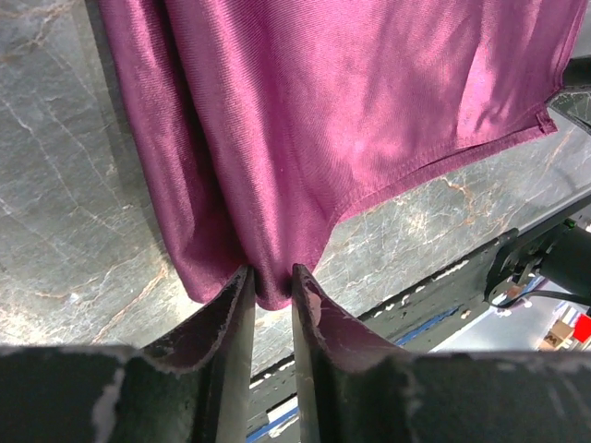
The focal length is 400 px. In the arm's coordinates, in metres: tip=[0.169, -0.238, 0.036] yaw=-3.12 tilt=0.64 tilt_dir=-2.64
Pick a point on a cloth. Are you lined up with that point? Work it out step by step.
Cloth: pixel (307, 103)
Going straight down, the gripper lands at: (271, 272)
Gap right in the image ≈ 0.034 m
Gap up in the image ≈ 0.050 m
Image right, in the arm's axes = (cos(yaw), sin(yaw)) = (cos(-3.12), sin(-3.12)) = (-1.000, -0.022)
Image up, in the arm's axes = (-sin(yaw), cos(yaw)) = (0.022, -1.000)
Move = gap right · image right + gap up · image up = 0.034 · (-1.000, -0.022) + 0.050 · (0.022, -1.000) = (-0.033, -0.051) m
New position = tip + move = (0.169, -0.238) + (-0.033, -0.051) = (0.136, -0.289) m
Distance to move = √((-0.033)² + (-0.051)²) = 0.061 m
Lined up (within 0.02 m)? 0.061 ≥ 0.02, so no
